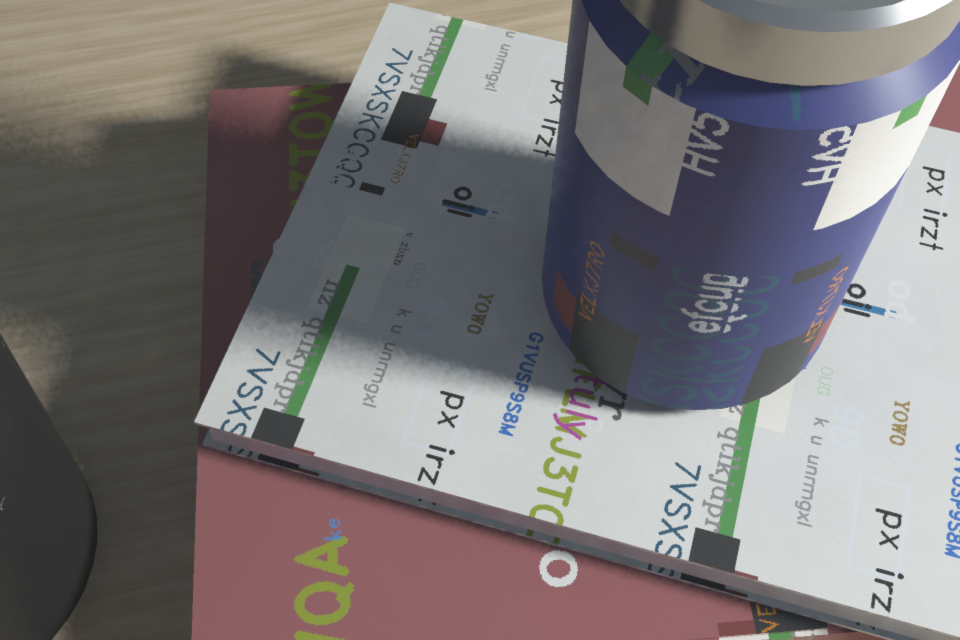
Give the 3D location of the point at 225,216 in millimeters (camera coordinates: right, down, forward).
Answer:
(-64, -26, 315)

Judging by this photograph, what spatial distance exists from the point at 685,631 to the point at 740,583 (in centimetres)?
1.5

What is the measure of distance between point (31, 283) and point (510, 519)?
15.0cm

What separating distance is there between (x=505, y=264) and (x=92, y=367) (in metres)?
0.110

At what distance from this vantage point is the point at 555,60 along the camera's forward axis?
330 millimetres

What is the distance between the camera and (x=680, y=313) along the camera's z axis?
23.9 centimetres

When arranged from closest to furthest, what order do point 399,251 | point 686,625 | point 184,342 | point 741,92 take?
point 741,92 < point 686,625 < point 399,251 < point 184,342

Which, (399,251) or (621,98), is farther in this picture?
(399,251)

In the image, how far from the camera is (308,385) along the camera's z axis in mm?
277

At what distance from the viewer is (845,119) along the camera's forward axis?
0.192 metres

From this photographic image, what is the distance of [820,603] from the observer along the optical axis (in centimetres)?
26.0

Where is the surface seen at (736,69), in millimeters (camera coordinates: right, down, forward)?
(38, -37, 187)

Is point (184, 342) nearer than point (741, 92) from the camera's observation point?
No

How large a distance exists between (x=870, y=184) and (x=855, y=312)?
0.280ft

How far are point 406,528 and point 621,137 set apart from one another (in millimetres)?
106

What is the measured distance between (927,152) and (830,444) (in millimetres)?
89

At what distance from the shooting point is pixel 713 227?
0.215 meters

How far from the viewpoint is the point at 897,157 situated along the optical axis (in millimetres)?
209

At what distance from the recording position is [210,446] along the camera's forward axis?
0.281 m

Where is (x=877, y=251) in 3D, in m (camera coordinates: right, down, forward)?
(0.095, -0.016, 0.300)

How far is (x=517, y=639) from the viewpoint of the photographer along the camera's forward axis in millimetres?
260

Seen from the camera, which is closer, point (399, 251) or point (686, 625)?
point (686, 625)

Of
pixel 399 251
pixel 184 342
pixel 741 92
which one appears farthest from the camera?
pixel 184 342
